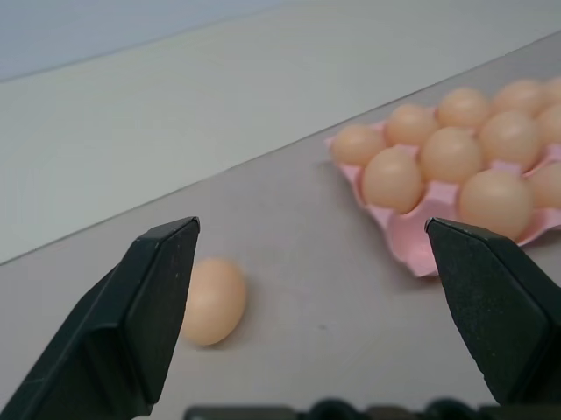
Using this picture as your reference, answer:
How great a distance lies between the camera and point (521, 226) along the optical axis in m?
0.199

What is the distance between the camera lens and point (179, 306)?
0.272 feet

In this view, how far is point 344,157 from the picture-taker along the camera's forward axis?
24.9cm

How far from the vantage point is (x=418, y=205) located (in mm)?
217

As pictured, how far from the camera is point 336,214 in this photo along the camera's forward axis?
24.5 centimetres

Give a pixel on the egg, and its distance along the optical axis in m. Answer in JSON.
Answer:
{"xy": [214, 301], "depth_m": 0.174}

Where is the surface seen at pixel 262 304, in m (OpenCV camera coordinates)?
(-0.010, 0.053, 0.198)

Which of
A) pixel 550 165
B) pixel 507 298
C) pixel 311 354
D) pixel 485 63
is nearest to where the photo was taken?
pixel 507 298

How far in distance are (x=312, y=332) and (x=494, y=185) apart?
0.138m

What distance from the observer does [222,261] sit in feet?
0.642

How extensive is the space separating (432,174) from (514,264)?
0.553ft

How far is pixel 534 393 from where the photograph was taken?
0.063m

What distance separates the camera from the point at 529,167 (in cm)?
22.8

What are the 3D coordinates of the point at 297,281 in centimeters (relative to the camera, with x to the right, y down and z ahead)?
(1.0, 4.2, 20.9)

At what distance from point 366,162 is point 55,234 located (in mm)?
234

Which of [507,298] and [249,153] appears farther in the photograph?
[249,153]

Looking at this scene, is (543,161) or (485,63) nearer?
(543,161)

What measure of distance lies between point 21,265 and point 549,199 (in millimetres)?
343
